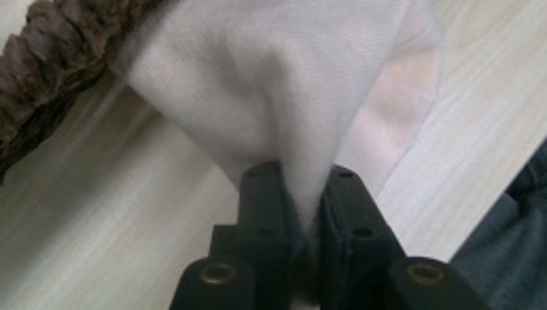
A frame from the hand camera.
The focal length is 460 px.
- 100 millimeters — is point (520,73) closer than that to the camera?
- no
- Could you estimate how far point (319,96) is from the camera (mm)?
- It's 95 millimeters away.
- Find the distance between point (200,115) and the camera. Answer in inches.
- 4.3 inches or so.
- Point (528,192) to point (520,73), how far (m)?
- It comes to 0.204 meters.
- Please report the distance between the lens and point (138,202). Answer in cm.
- The camera is 18.4 centimeters from point (138,202).
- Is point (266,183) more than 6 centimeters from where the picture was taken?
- yes
